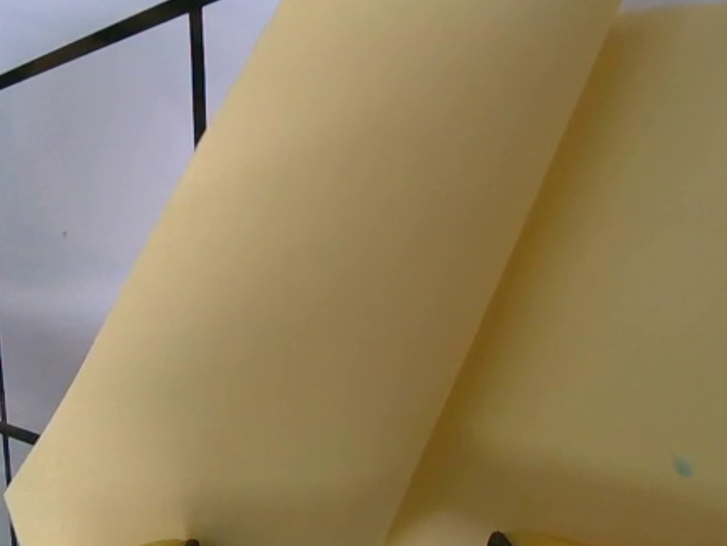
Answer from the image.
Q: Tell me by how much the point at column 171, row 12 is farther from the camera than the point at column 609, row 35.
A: 0.050 metres
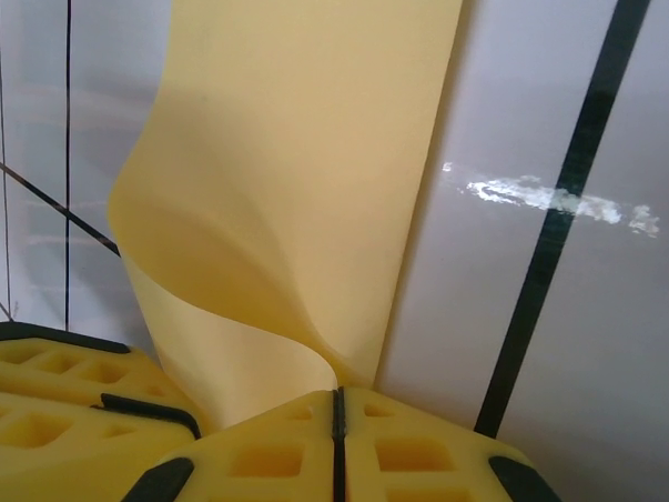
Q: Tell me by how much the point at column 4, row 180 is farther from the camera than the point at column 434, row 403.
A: 0.174 metres
